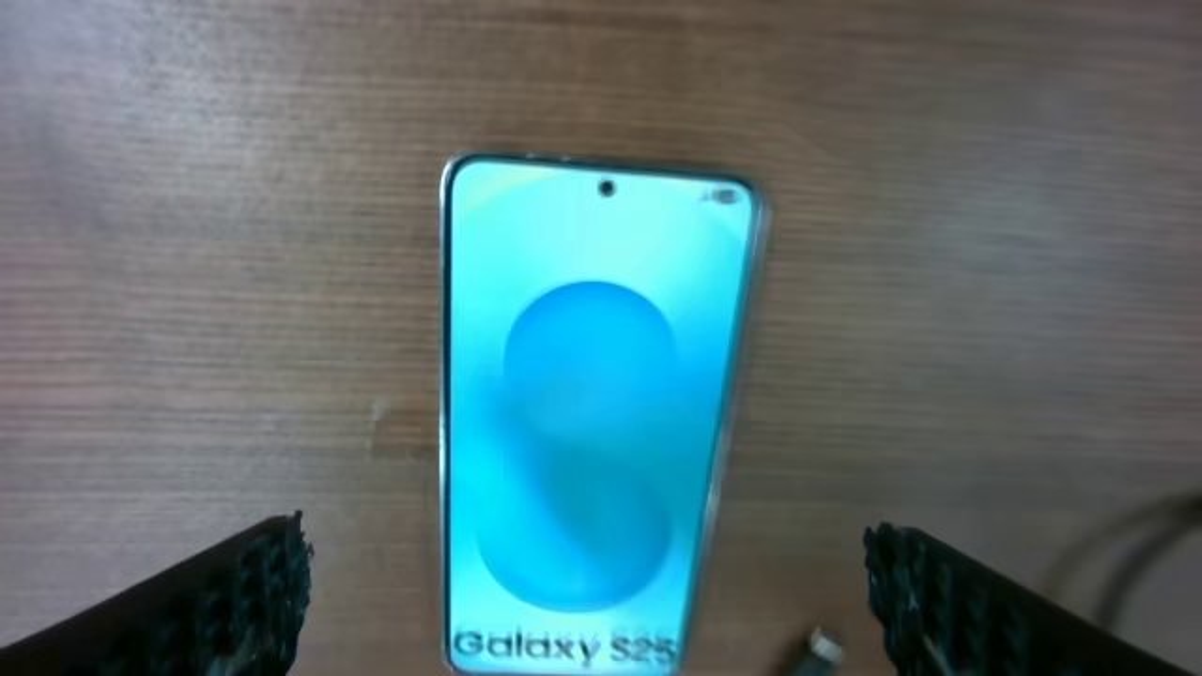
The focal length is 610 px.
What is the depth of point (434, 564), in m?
0.173
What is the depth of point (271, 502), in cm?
16.2
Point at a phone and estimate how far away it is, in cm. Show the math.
Position in the image: (603, 252)
Edges: (441, 412), (727, 418)
Apparent span = sqrt((727 - 441)**2 + (418 - 412)**2) = 286 px
True span ~ 7.1 cm
Distance = focal length * true span / apparent span = 610 * 7.1 / 286 = 15.1 cm
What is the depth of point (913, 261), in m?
0.152
